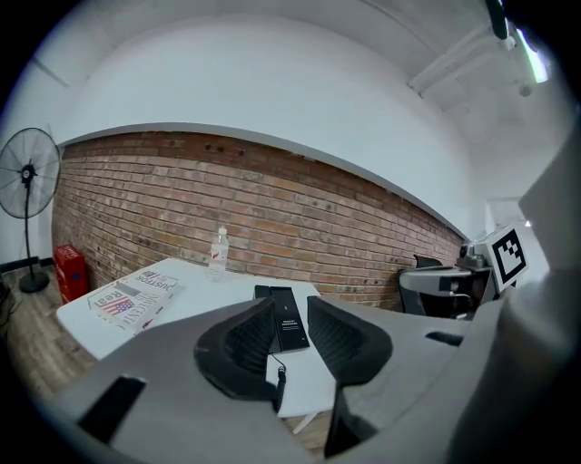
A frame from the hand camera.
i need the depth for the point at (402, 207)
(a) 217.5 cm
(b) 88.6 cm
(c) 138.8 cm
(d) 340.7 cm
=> (b) 88.6 cm
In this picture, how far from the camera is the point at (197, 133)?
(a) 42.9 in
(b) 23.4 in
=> (b) 23.4 in
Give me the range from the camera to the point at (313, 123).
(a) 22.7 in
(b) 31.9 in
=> (a) 22.7 in
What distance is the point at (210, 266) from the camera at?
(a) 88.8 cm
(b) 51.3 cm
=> (b) 51.3 cm
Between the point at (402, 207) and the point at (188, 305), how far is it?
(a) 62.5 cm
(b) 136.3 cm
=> (b) 136.3 cm
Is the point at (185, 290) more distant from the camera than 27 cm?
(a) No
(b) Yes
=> (b) Yes
